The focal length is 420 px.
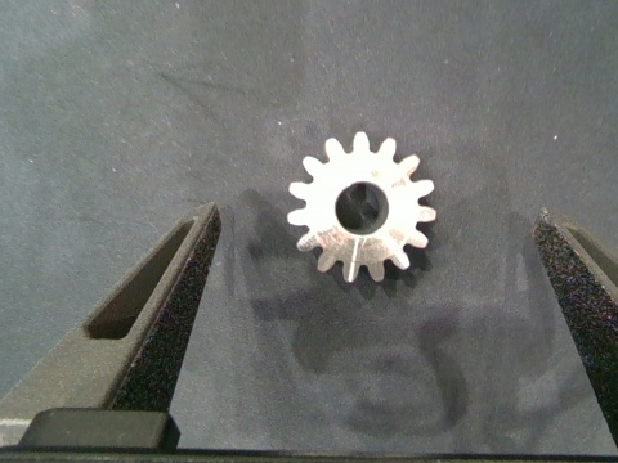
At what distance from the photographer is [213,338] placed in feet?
0.486

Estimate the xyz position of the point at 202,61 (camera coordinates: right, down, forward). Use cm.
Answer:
(-3.4, -5.6, 13.9)

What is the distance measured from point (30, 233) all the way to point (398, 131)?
0.419 ft

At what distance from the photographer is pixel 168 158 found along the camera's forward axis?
0.467 ft

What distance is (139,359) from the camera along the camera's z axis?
78mm

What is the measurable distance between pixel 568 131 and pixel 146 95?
0.474 feet

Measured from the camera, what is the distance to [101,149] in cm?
14.3

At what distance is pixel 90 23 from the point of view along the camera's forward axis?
5.47 inches

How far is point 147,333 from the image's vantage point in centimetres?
8.2

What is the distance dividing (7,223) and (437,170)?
0.145m

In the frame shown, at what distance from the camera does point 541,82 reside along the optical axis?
0.452 ft

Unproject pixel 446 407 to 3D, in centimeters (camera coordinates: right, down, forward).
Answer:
(5.0, 6.4, 14.8)

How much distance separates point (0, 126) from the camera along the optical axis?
0.468 ft

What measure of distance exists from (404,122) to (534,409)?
11.5 cm

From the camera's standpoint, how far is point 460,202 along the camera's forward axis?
142 millimetres

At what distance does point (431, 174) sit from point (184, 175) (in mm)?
84

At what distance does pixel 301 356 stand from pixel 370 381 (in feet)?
0.086

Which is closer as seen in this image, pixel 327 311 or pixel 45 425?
pixel 45 425

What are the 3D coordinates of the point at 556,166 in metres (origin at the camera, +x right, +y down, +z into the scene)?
(0.088, -0.023, 0.140)

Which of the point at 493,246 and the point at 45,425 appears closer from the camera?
the point at 45,425

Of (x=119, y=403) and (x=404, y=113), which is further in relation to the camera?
(x=404, y=113)
